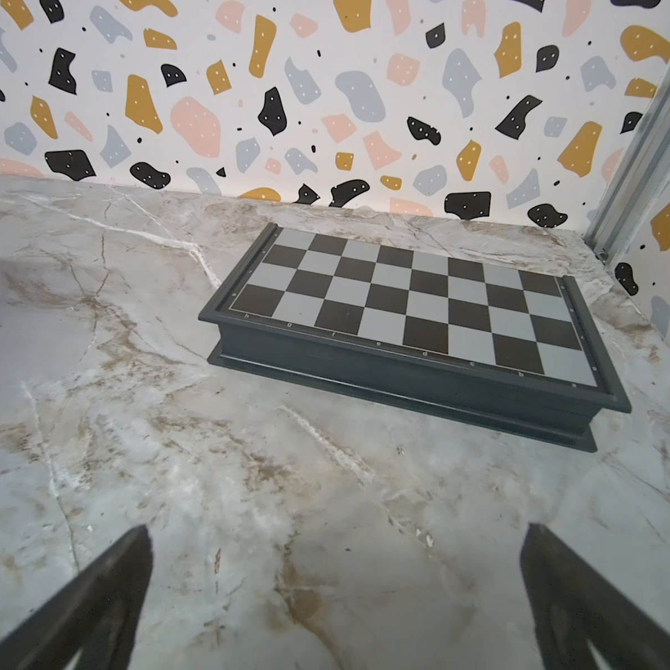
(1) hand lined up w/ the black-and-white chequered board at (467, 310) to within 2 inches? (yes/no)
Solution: no
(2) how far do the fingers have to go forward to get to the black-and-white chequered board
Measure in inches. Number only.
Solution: 6.7
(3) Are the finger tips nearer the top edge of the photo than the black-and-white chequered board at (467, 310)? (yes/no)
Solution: no
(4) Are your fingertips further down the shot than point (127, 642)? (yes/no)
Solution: no
